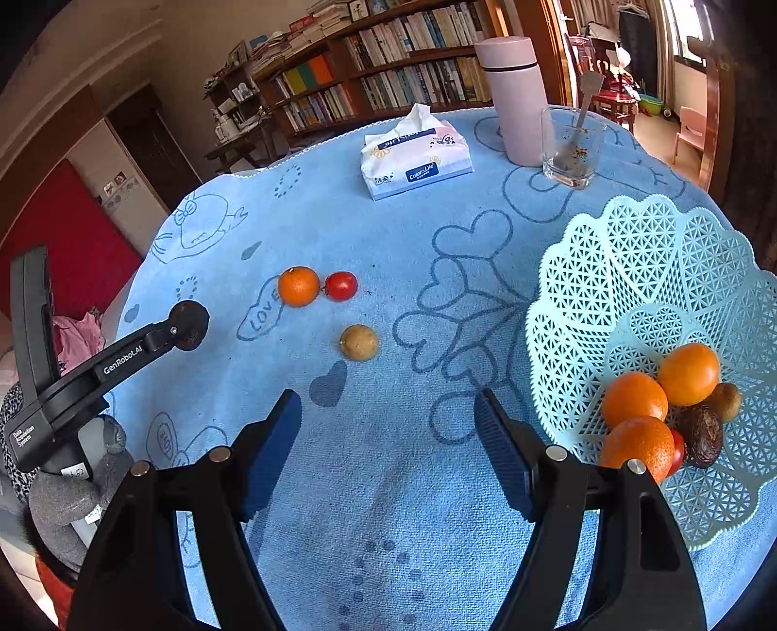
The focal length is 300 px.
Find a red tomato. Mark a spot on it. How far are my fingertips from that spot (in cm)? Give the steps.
Where the fingertips would meet: pixel (387, 400), depth ≈ 12.9 cm
Red tomato: pixel (341, 286), depth ≈ 25.0 cm
Forward = object depth - fingertip depth = 25.0 - 12.9 = 12.1 cm
Right of the fingertips ≈ -3.8 cm
Down from the fingertips ≈ -6.4 cm
Straight-line distance = √(forward² + right² + down²) = √(12.1² + (-3.8)² + (-6.4)²) = 14.2 cm
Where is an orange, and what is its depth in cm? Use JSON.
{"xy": [635, 393], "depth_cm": 11.0}
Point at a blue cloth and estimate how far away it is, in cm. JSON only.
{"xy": [387, 524], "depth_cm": 14.4}
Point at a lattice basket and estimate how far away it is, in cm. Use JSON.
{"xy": [616, 294], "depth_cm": 16.3}
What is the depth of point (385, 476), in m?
0.16
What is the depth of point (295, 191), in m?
0.43
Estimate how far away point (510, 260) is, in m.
0.22
